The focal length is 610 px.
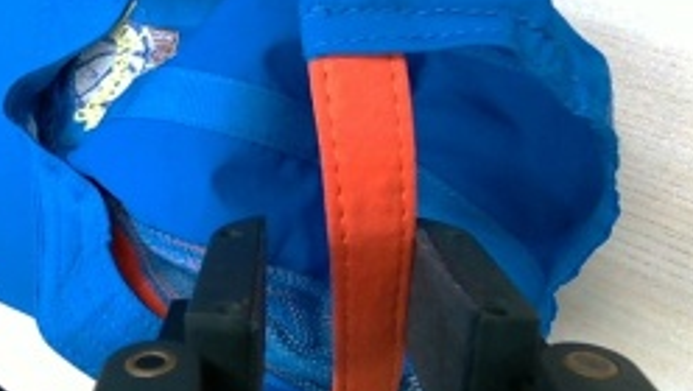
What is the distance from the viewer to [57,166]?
0.19m

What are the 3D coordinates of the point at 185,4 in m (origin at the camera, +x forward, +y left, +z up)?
(0.189, 0.050, 0.060)

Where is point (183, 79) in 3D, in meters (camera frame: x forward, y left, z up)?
(0.147, 0.040, 0.028)

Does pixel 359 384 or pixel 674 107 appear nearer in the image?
pixel 359 384

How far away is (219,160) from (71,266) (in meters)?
0.07

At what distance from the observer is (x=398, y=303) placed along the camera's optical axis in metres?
0.10

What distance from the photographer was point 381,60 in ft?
0.29

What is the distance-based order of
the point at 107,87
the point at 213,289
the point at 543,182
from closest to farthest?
1. the point at 213,289
2. the point at 543,182
3. the point at 107,87

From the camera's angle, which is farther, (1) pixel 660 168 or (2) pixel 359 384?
(1) pixel 660 168

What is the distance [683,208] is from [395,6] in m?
0.10

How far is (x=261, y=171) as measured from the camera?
14.1cm

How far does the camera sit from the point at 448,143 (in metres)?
0.15

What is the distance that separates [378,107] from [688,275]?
0.10 meters

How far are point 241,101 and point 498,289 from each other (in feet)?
0.28

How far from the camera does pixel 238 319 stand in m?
0.07

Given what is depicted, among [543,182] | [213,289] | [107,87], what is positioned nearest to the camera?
[213,289]

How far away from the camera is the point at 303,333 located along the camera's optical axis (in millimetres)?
133

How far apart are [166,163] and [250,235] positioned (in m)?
0.06

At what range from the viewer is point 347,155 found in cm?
9.0

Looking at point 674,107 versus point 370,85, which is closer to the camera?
point 370,85

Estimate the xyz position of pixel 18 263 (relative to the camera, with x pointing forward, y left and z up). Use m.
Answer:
(0.210, 0.120, -0.025)

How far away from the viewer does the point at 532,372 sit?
0.07 meters
